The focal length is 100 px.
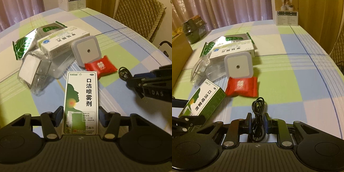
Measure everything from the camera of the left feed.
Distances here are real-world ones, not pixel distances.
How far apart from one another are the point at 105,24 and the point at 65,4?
0.29 metres

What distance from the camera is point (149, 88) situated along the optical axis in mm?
124

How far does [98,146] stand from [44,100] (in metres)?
0.17

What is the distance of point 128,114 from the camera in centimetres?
18.2

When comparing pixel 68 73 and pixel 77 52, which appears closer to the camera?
pixel 68 73

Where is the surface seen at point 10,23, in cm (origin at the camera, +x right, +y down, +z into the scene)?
(-106.2, -89.1, 85.8)

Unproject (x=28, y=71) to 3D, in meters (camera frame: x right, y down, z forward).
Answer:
(-0.117, -0.030, 0.177)

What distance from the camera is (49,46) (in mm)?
195

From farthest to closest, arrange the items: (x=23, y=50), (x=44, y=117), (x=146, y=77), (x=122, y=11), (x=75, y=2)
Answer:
1. (x=122, y=11)
2. (x=75, y=2)
3. (x=23, y=50)
4. (x=146, y=77)
5. (x=44, y=117)

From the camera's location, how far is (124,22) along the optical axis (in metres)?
0.73

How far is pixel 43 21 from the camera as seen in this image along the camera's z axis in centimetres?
38.8

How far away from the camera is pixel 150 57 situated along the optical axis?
272 millimetres

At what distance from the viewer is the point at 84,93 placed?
15.4cm

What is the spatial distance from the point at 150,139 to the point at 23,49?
310 mm

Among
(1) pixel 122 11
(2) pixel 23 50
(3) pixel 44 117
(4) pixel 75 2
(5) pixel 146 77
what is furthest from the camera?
(1) pixel 122 11

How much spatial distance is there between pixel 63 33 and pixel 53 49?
7.1cm

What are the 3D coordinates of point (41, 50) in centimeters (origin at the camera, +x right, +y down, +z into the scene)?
(-10.8, -8.7, 21.5)

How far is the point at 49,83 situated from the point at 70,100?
0.299ft

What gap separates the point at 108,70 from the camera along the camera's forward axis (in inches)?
8.61

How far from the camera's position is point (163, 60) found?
0.890ft

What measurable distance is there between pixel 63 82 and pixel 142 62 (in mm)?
238

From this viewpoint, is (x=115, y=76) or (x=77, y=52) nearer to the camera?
(x=77, y=52)

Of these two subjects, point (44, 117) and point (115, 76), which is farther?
point (115, 76)
